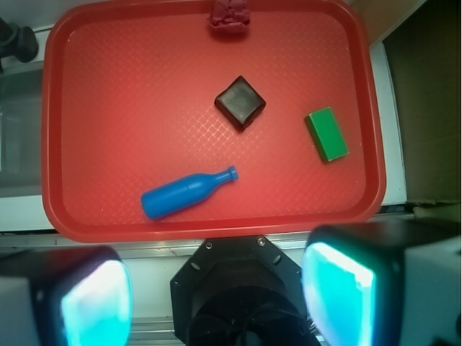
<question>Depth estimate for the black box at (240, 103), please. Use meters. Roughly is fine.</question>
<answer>It's roughly 0.29 meters from the lens.</answer>
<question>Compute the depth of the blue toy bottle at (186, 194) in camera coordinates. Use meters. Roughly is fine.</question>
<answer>Close to 0.27 meters.</answer>
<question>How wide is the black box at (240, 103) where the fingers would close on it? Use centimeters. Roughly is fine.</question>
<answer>About 5 centimeters.</answer>
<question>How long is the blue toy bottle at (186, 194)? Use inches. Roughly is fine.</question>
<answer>Approximately 5 inches.</answer>
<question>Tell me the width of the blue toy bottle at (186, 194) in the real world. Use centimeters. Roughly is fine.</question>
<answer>The blue toy bottle at (186, 194): about 3 centimeters.</answer>
